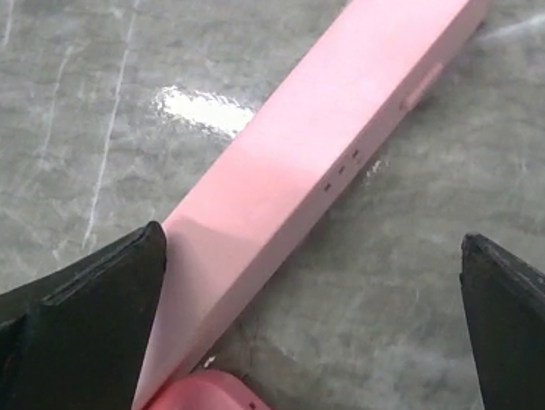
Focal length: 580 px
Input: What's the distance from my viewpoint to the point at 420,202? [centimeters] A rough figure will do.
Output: About 19 centimeters
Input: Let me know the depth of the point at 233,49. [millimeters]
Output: About 205 millimeters
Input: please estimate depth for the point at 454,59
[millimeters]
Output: About 192 millimeters
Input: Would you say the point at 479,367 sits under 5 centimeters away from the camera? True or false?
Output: False
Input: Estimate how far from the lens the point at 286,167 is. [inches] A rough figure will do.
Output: About 6 inches
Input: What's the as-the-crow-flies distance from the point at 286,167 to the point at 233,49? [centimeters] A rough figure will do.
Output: About 7 centimeters
